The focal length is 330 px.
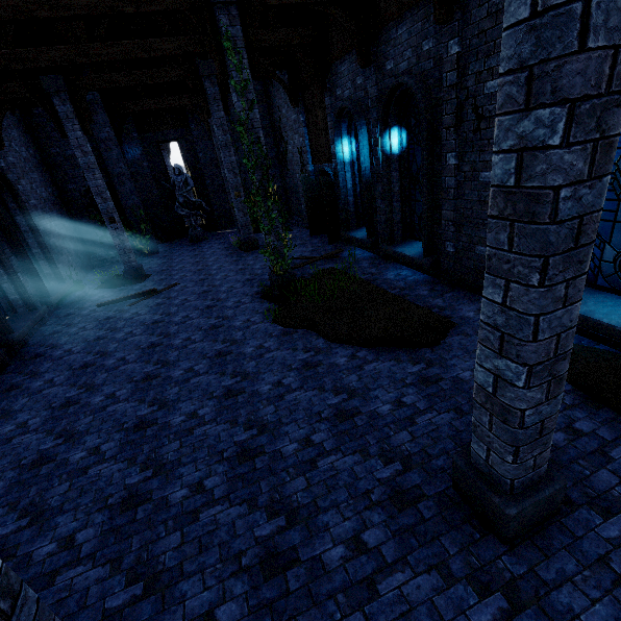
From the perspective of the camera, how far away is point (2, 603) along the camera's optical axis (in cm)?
182

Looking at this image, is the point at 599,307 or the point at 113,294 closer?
the point at 599,307

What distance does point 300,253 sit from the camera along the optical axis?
13.4 metres

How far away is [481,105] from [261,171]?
5.06 m

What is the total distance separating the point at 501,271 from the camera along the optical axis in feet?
7.67

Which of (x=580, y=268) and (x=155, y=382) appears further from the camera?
(x=155, y=382)

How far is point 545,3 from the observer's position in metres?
1.65

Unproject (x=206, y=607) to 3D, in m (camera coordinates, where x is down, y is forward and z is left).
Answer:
(2.75, 3.02, 0.95)

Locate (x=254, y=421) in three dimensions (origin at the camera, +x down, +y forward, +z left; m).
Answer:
(1.73, 5.15, 0.86)

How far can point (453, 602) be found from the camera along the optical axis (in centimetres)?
276

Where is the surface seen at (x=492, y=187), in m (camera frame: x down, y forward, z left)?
(-0.82, 2.22, -1.21)

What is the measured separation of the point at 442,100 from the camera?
23.3 feet

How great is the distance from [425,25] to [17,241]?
1258 cm

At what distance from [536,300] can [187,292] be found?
1085 centimetres

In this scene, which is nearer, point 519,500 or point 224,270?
point 519,500

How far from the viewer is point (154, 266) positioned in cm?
1566

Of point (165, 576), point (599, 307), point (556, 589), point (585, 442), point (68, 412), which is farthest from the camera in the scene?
point (68, 412)

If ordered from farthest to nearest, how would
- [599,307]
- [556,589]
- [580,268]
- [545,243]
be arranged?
[599,307], [556,589], [580,268], [545,243]

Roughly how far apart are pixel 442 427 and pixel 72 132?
574 inches

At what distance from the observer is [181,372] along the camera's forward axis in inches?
268

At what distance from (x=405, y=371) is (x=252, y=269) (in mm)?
8322

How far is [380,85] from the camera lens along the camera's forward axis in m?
8.86

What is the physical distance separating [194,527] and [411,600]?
2379 millimetres
